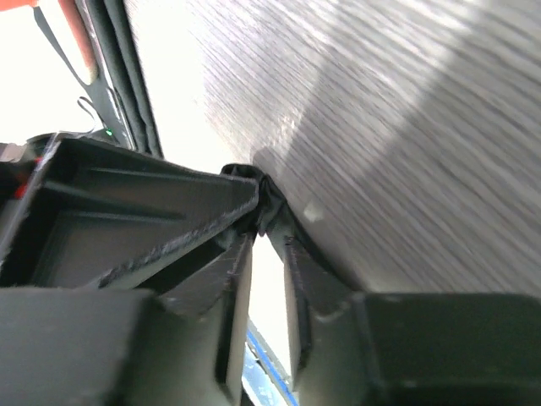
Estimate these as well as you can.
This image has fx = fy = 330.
Seen from the camera, point (477,219) lies at a depth of 2.9 in.
Point (220,67) and point (4,260) differ in depth, and the closer of them is point (4,260).
The camera sees point (404,204) at a depth of 3.6 in.
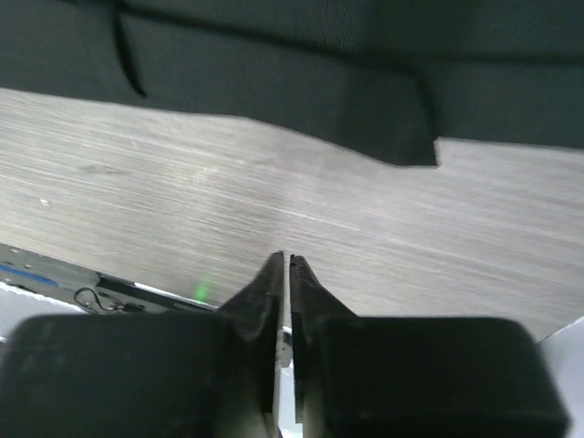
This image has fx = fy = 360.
Seen from the camera, point (568,162) lies at a depth of 5.1 in.
Point (318,44) and point (19,252) differ in depth, and the closer of them is point (318,44).
The camera sees point (318,19) at a depth of 4.5 in.
